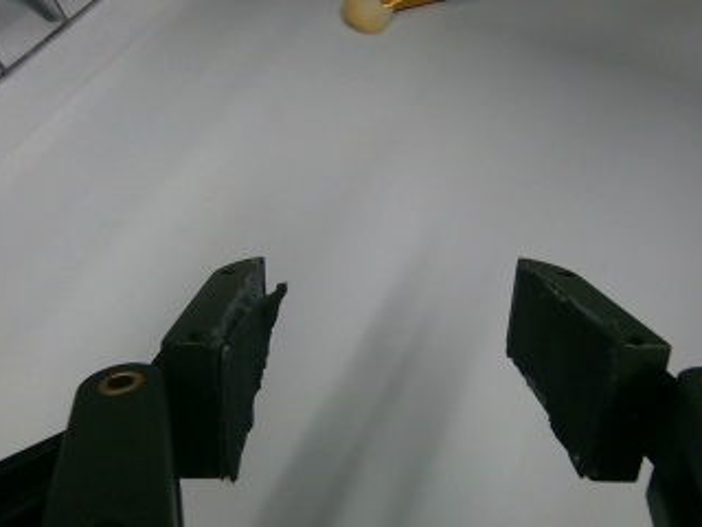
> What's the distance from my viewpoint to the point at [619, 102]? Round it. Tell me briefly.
The camera sees the point at [619, 102] at a depth of 23 centimetres.
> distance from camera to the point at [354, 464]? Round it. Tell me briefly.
The point at [354, 464] is at a depth of 16 centimetres.
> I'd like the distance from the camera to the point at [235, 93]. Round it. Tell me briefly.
The point at [235, 93] lies at roughly 23 centimetres from the camera.
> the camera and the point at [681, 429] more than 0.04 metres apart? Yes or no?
yes
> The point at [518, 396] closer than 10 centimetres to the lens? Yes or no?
no
